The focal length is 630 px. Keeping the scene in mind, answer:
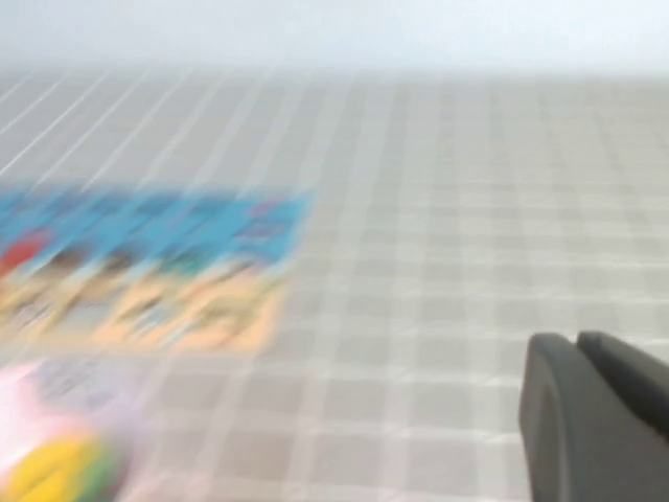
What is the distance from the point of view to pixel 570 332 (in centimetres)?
39.6

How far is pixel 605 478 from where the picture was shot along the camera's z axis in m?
0.067

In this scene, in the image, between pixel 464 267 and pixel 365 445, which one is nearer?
pixel 365 445

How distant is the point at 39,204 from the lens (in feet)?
1.777

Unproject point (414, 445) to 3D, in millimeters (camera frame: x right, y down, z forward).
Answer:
(46, 98, 332)

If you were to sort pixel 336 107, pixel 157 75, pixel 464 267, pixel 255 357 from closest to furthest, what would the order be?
pixel 255 357 → pixel 464 267 → pixel 336 107 → pixel 157 75

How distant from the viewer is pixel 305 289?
0.440 m

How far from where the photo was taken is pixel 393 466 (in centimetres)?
32.1

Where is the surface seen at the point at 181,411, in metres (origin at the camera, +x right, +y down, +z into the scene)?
(-0.081, 0.086, 0.355)

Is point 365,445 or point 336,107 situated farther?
point 336,107

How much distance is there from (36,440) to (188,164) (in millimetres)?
321

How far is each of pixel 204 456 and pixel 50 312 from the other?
17.0 cm

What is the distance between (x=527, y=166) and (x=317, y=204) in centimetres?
19.5

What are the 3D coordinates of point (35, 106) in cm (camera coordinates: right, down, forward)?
(-32.9, -17.2, 72.2)

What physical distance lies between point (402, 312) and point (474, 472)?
0.124m

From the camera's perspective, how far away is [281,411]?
13.88 inches

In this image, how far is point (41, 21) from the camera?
0.770 meters

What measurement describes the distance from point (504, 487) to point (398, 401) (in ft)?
0.236

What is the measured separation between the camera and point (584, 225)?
0.489m

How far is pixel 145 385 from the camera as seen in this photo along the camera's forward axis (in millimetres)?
373

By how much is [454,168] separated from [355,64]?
243 millimetres

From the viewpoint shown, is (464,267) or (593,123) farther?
(593,123)

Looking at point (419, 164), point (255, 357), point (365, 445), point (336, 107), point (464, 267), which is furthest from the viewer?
point (336, 107)
